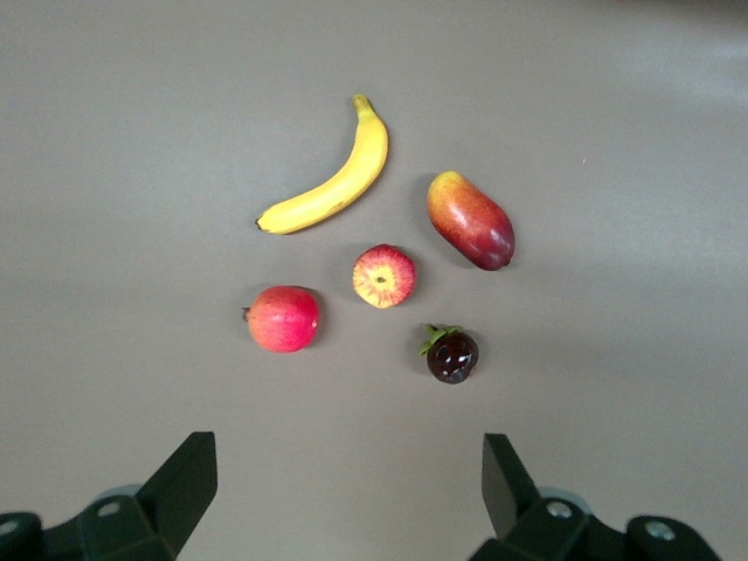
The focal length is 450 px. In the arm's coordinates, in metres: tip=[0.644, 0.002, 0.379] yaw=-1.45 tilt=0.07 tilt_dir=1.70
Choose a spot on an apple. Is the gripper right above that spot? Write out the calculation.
Apple: pixel (385, 277)
Spot straight below the gripper: (392, 308)
Offset right in the picture ≈ -0.004 m
Offset up in the picture ≈ 0.043 m
Picture right, in the arm's axes = (cos(yaw), sin(yaw)) = (cos(-1.45), sin(-1.45)) = (0.121, -0.993)
Picture up, in the arm's axes = (-sin(yaw), cos(yaw)) = (0.993, 0.121)
Move = offset right × picture right + offset up × picture up = -0.004 × (0.121, -0.993) + 0.043 × (0.993, 0.121) = (0.042, 0.009) m
New position = tip + move = (0.644, 0.002) + (0.042, 0.009) = (0.686, 0.011) m
Length of the move = √(0.042² + 0.009²) = 0.043 m
Lined up (within 0.02 m)? 0.043 ≥ 0.02, so no
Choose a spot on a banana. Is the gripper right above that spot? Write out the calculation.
Banana: pixel (333, 186)
Spot straight below the gripper: (392, 308)
Offset right in the picture ≈ -0.060 m
Offset up in the picture ≈ 0.142 m
Picture right, in the arm's axes = (cos(yaw), sin(yaw)) = (cos(-1.45), sin(-1.45)) = (0.121, -0.993)
Picture up, in the arm's axes = (-sin(yaw), cos(yaw)) = (0.993, 0.121)
Move = offset right × picture right + offset up × picture up = -0.060 × (0.121, -0.993) + 0.142 × (0.993, 0.121) = (0.134, 0.077) m
New position = tip + move = (0.644, 0.002) + (0.134, 0.077) = (0.778, 0.079) m
Length of the move = √(0.134² + 0.077²) = 0.155 m
Lined up (within 0.02 m)? 0.155 ≥ 0.02, so no
